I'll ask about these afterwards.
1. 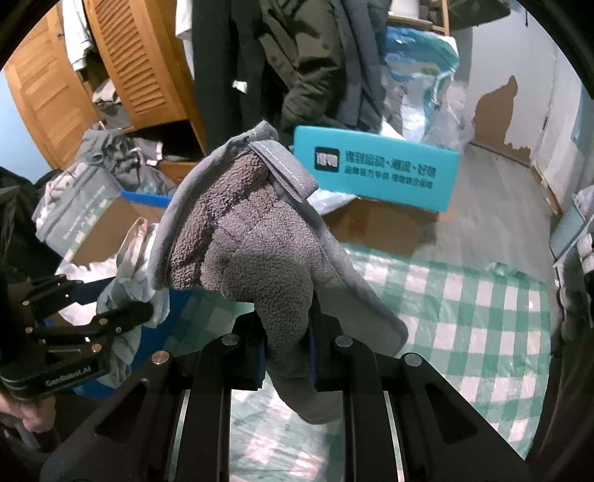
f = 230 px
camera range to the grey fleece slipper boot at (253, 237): 9 cm.
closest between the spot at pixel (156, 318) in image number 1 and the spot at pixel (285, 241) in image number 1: The spot at pixel (285, 241) in image number 1.
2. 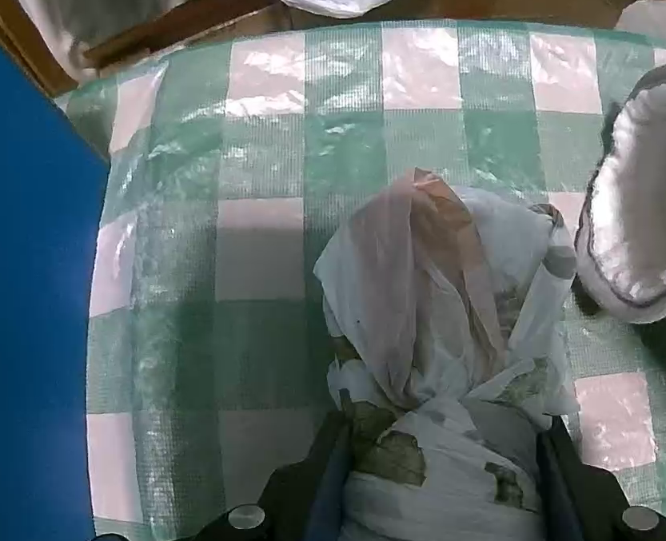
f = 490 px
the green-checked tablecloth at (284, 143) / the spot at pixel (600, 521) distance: 15 cm.
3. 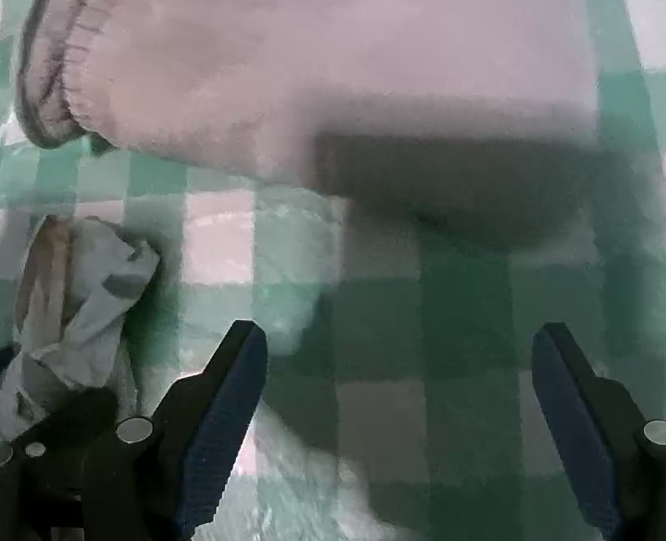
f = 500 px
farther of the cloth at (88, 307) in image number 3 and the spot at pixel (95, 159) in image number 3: The spot at pixel (95, 159) in image number 3.
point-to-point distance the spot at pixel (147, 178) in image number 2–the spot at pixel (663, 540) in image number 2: 18 cm.
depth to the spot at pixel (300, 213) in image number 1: 10 cm.
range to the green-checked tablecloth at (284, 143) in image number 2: 17 cm.
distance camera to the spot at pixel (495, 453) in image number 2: 9 cm.
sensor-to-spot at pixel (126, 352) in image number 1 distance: 15 cm.
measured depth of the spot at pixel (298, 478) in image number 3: 17 cm.
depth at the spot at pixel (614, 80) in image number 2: 17 cm.
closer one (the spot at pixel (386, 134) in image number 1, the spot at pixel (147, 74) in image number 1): The spot at pixel (386, 134) in image number 1.
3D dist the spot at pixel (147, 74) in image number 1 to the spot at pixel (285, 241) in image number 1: 86 cm.
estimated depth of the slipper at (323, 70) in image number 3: 14 cm.
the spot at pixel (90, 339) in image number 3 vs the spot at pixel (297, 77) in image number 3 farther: The spot at pixel (90, 339) in image number 3.
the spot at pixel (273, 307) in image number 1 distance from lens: 9 cm.
